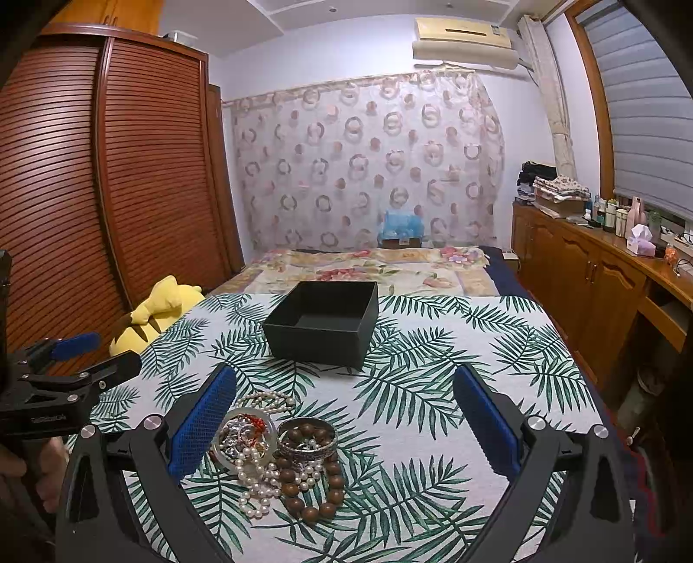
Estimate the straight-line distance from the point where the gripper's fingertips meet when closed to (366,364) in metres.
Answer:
0.205

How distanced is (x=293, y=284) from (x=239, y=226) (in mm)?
1460

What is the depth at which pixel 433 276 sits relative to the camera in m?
1.221

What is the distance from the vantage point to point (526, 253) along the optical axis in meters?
1.716

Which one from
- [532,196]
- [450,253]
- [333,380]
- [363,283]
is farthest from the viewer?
[532,196]

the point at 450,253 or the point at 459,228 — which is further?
the point at 459,228

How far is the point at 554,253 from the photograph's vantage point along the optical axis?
4.216 ft

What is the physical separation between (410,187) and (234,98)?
1858mm

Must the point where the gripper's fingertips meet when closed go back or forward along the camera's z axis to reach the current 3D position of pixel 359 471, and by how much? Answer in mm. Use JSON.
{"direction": "forward", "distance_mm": 67}

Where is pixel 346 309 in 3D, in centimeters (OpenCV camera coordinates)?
(0.2, 2.7, 42.0)

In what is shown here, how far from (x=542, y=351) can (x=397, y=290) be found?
85.9cm

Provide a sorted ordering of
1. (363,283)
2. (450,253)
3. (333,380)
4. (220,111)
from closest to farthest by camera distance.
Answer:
1. (333,380)
2. (363,283)
3. (450,253)
4. (220,111)

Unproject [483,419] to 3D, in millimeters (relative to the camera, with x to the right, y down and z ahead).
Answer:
(48, 44, 76)

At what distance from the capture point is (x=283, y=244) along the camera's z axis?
2407mm

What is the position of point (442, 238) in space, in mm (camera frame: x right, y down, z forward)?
(807, -447, 2098)

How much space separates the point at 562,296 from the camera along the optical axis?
3.991ft

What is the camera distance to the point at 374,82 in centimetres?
166.7

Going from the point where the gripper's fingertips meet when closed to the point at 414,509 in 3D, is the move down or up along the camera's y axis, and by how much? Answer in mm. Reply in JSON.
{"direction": "down", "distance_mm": 137}

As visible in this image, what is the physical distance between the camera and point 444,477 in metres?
0.177

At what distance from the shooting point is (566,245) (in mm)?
1138

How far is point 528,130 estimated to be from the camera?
1.529 meters

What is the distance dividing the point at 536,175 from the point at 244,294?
210.6 cm

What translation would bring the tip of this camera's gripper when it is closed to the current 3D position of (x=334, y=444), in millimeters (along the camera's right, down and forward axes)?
(-11, 96, 77)

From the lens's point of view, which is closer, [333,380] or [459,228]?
[333,380]

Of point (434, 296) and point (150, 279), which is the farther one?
point (150, 279)

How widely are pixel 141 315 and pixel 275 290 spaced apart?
68.5cm

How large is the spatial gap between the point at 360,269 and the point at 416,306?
3.185ft
